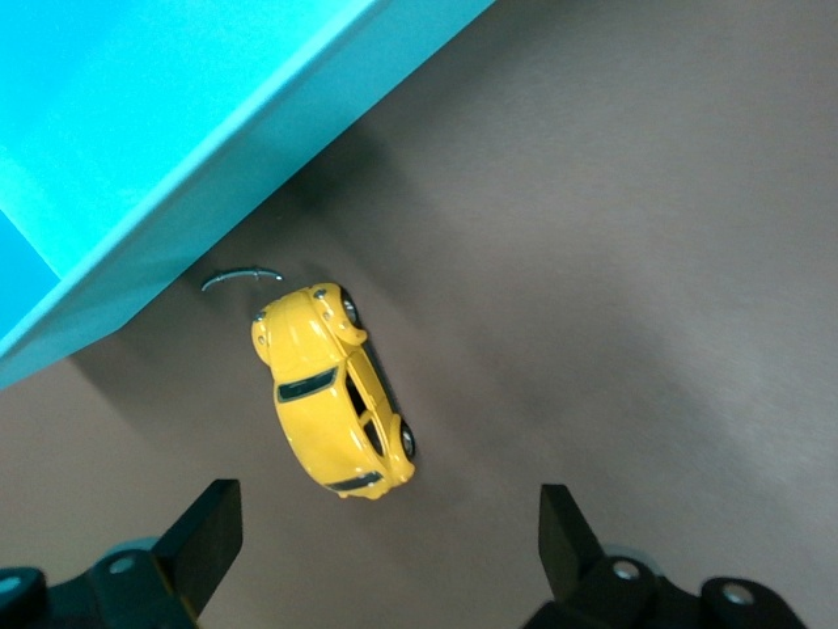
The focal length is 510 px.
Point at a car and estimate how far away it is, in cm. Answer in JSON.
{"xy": [334, 393], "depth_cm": 21.4}
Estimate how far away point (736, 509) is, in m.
0.237
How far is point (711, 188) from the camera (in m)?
0.203
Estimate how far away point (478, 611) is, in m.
0.272
